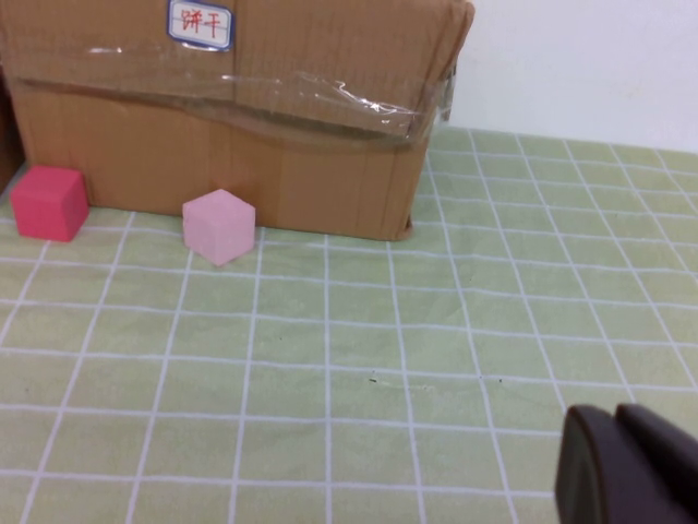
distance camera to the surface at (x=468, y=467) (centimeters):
38.5
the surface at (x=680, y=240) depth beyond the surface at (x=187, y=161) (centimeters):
12.7
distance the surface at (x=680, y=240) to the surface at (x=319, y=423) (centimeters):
40.3
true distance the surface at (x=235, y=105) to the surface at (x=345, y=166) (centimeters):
9.2
